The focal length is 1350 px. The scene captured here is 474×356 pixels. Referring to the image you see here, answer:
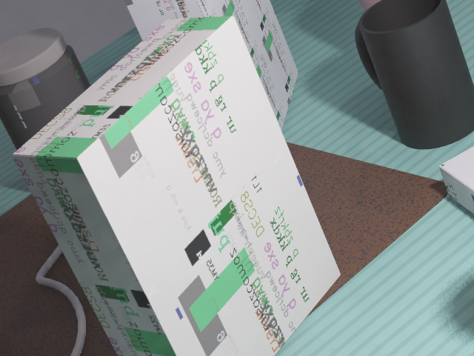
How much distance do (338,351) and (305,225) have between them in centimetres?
9.1

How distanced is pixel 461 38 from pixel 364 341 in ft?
1.318

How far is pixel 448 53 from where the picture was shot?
1.014m

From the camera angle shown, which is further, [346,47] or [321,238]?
[346,47]

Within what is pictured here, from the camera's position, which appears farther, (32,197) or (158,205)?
(32,197)

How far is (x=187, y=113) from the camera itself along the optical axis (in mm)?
821

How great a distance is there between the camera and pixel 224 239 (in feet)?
2.792

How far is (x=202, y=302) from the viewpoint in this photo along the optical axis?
839 millimetres

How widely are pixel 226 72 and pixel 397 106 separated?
9.21 inches

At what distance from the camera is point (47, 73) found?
116.6cm

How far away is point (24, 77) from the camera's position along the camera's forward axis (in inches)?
45.70

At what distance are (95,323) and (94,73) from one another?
481 mm

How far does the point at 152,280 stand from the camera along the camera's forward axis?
805 mm

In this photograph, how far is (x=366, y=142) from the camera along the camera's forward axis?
109.2 centimetres

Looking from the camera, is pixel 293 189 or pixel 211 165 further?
pixel 293 189

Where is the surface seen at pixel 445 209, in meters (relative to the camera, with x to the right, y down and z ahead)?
(0.149, 0.023, 0.968)

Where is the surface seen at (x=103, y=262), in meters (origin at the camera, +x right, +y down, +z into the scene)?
(-0.080, 0.051, 0.807)
